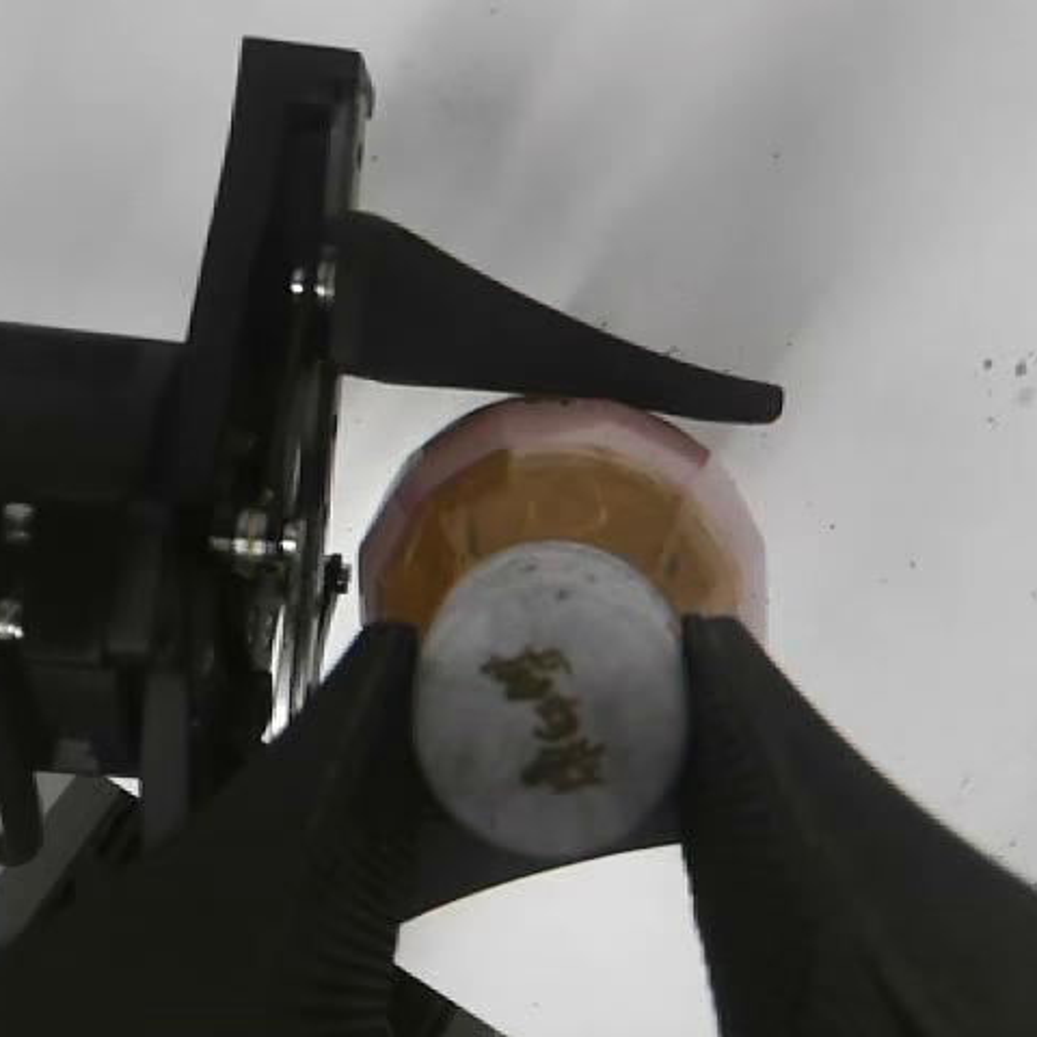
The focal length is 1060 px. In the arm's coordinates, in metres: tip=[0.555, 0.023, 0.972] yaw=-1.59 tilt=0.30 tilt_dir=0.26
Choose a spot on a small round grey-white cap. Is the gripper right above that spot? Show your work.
Small round grey-white cap: pixel (554, 696)
Where the gripper would land: (554, 702)
Offset right in the image ≈ 0.001 m
Offset up in the image ≈ 0.006 m
Image right, in the arm's axes = (cos(yaw), sin(yaw)) = (cos(-1.59), sin(-1.59)) = (-0.019, -1.000)
Image up, in the arm's axes = (-sin(yaw), cos(yaw)) = (1.000, -0.019)
Move = offset right × image right + offset up × image up = 0.001 × (-0.019, -1.000) + 0.006 × (1.000, -0.019) = (0.006, -0.001) m
Target = tip + move = (0.555, 0.023) + (0.006, -0.001) = (0.561, 0.022) m
Length of the move = √(0.006² + (-0.001)²) = 0.006 m
Lined up (within 0.02 m)? 0.006 < 0.02, so yes
